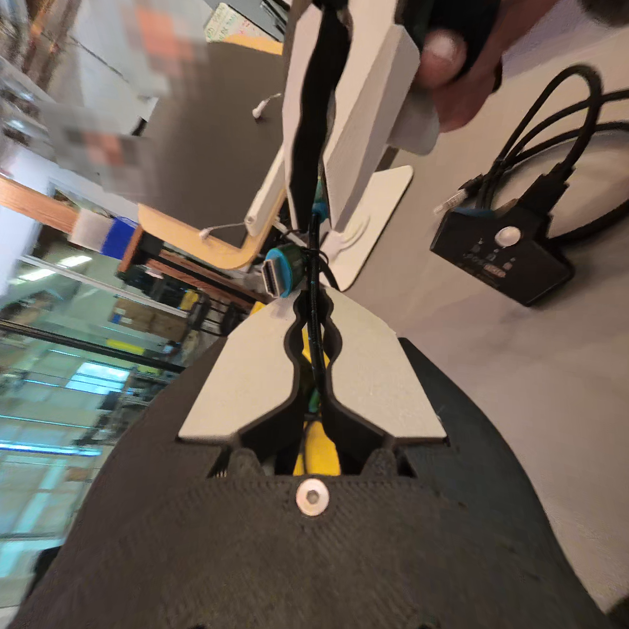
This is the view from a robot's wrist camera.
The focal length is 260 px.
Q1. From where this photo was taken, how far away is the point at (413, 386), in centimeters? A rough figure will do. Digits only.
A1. 8

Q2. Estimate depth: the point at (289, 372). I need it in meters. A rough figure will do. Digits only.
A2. 0.08

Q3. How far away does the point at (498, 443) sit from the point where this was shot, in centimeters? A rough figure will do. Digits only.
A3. 6

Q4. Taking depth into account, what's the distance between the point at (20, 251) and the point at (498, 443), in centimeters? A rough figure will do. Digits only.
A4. 451

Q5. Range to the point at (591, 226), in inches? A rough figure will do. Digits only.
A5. 7

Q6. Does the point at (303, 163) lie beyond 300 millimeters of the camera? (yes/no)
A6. no

